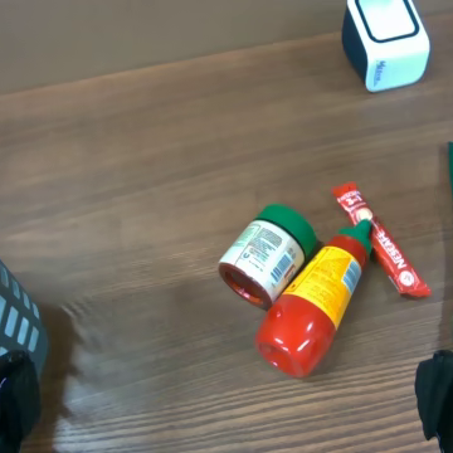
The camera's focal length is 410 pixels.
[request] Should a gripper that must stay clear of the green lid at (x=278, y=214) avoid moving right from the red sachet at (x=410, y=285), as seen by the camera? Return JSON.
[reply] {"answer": "no"}
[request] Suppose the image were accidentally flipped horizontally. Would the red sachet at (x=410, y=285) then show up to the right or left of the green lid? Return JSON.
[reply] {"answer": "left"}
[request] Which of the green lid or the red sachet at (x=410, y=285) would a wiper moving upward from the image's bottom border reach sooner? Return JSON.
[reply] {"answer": "the red sachet"}
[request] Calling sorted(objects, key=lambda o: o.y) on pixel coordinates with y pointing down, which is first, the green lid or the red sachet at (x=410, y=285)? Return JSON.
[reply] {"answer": "the green lid"}
